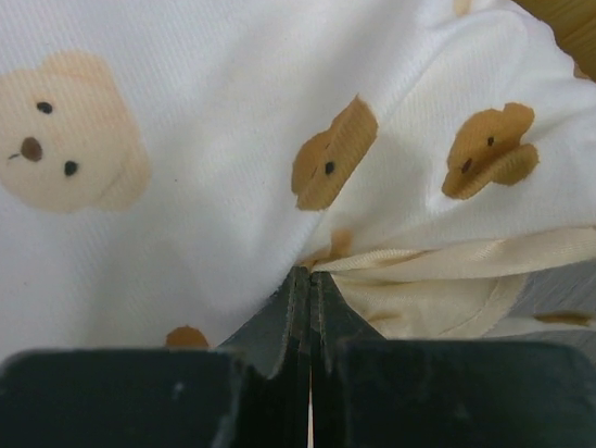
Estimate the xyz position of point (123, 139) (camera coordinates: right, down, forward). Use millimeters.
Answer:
(-46, -22, 114)

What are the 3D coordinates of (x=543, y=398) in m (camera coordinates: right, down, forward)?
(0.018, 0.013, 0.031)

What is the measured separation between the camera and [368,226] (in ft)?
0.454

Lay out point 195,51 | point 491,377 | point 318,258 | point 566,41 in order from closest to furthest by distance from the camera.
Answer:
1. point 491,377
2. point 195,51
3. point 318,258
4. point 566,41

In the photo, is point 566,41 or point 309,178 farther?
point 566,41

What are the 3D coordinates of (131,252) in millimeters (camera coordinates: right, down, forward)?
(-47, 8, 123)

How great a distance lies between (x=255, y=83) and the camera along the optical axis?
0.400 feet

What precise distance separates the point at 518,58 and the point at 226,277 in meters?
0.115

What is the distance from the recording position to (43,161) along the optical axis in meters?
0.110

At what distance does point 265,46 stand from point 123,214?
0.062 metres

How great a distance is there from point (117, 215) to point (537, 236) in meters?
0.126

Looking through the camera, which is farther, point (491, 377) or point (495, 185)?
point (495, 185)

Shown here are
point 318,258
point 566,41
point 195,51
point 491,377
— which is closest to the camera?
point 491,377

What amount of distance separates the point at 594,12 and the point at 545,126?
0.404ft

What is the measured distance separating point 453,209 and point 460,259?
0.055 feet

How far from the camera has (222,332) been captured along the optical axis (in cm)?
12.8

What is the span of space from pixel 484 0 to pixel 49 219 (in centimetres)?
14.9

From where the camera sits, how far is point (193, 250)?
12.6cm

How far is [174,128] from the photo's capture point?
4.63 inches

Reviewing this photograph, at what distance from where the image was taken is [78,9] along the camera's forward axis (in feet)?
0.354

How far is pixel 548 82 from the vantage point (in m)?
0.139

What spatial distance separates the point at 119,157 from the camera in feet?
0.377
